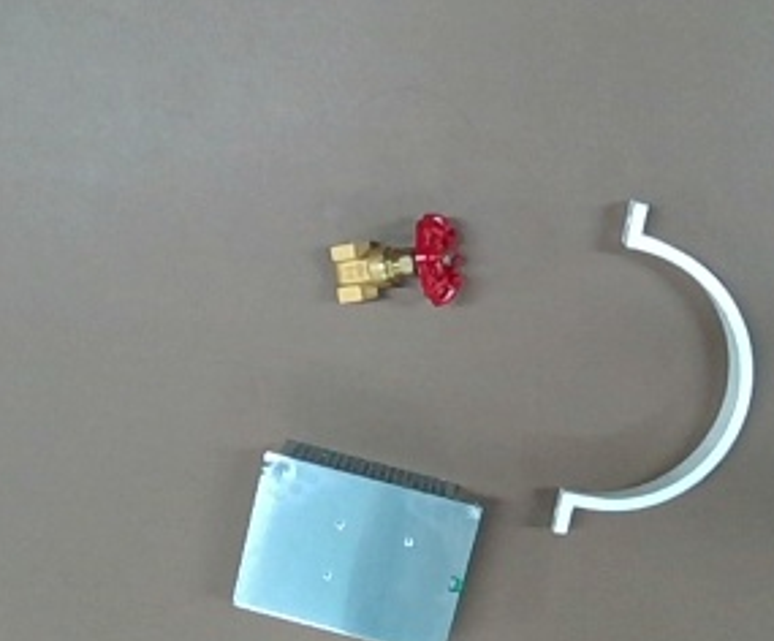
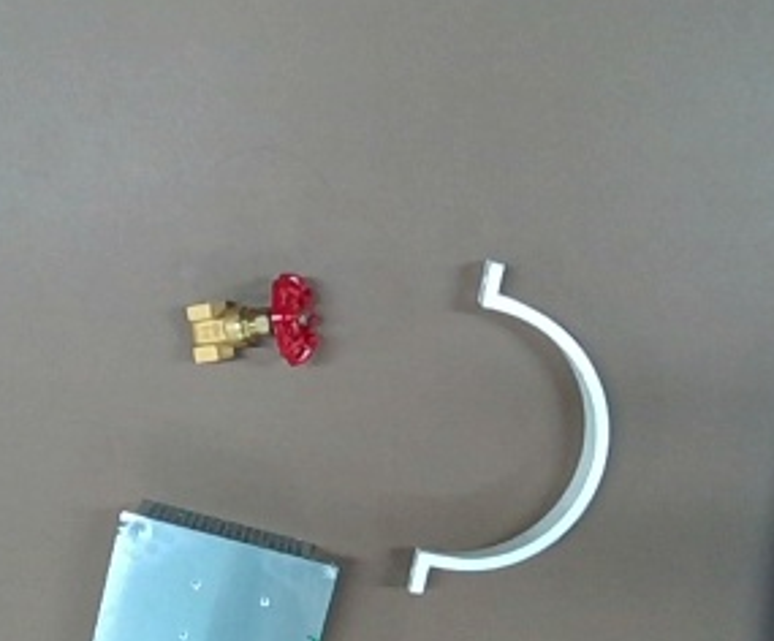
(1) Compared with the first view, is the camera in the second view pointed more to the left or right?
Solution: right
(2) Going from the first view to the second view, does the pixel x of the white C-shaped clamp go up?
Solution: no
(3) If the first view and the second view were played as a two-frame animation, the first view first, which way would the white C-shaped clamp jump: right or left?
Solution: left
